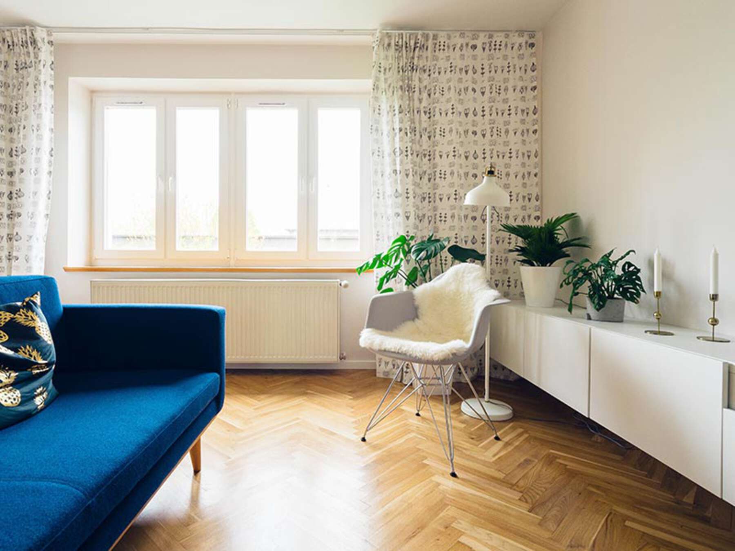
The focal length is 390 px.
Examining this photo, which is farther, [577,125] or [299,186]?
[299,186]

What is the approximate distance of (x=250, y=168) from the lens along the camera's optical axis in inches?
127

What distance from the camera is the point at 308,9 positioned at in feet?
8.58

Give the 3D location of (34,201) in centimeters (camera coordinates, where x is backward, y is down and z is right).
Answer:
(-282, -54, -240)

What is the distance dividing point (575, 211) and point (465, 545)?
6.77ft

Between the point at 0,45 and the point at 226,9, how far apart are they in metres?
1.74

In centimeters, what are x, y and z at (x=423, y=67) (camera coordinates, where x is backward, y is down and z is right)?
(-284, -151, 41)

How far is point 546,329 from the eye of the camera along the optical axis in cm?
205

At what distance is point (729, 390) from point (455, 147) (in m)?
2.17

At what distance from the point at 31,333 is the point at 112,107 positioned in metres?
2.76

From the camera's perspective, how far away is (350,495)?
1.52 meters

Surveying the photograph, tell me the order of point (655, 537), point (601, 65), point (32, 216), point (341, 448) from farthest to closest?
point (32, 216) → point (601, 65) → point (341, 448) → point (655, 537)

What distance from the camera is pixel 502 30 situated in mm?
2850

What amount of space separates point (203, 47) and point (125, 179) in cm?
123

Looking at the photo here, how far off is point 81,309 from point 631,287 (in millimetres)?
2400

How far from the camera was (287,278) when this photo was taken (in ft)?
10.2

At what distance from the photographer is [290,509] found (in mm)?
1429

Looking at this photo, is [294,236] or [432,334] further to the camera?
[294,236]

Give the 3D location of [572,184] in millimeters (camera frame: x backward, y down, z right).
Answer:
(-2537, -594, 1332)

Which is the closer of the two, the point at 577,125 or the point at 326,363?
the point at 577,125

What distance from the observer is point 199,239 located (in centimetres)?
324

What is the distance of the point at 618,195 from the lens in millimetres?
2104

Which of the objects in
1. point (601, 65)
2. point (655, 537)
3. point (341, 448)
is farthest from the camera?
point (601, 65)
